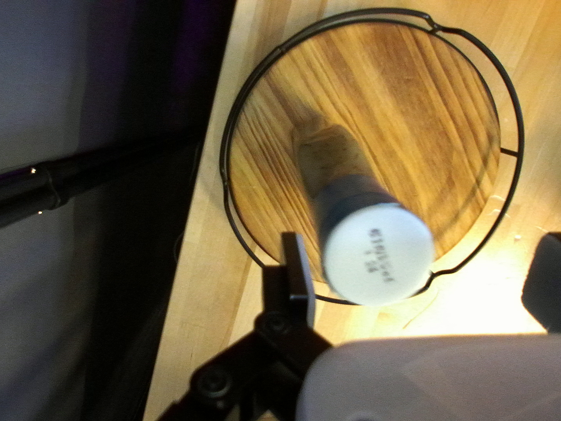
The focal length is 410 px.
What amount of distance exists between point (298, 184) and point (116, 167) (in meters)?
0.330

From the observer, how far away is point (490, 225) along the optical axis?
1.329 ft

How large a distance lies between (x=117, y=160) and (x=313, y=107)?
350 mm

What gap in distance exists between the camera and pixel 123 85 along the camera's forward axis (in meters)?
0.553

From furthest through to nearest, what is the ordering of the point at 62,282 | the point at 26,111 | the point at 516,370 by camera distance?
the point at 62,282, the point at 26,111, the point at 516,370

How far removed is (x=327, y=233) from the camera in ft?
0.512

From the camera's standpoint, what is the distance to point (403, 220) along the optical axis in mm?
150

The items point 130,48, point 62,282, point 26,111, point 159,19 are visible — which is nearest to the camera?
point 26,111

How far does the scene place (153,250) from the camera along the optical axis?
2.968 ft

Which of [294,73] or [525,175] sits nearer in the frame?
[294,73]

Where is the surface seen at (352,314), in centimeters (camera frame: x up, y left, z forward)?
(-10.9, -7.5, 43.2)

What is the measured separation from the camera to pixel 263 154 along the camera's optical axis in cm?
35.7

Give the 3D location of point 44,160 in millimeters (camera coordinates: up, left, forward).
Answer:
(54, 253, 419)

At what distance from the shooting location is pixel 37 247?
428mm

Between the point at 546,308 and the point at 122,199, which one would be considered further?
the point at 122,199

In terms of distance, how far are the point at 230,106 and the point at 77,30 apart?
199mm

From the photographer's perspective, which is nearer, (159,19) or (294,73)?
(294,73)

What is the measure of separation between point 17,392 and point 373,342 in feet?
1.755

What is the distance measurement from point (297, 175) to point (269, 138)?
0.132ft

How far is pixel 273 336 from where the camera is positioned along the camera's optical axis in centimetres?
10.1

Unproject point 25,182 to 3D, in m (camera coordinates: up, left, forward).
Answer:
(0.028, 0.251, 0.385)

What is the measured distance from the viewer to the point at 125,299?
78.1cm
